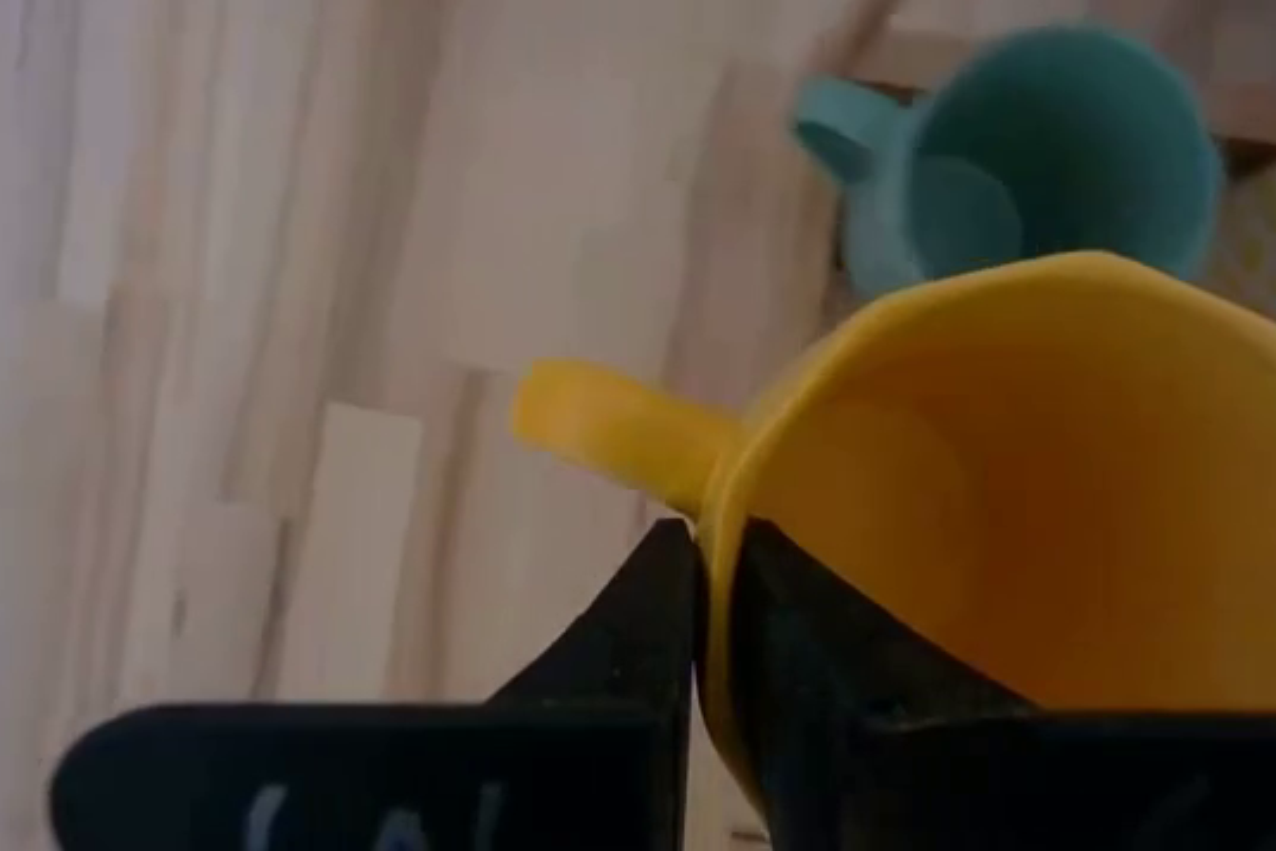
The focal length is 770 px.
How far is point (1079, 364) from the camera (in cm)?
11.7
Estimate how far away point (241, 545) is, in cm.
32.4
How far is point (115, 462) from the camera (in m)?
0.321
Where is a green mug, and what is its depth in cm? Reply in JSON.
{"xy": [1049, 150], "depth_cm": 25.8}
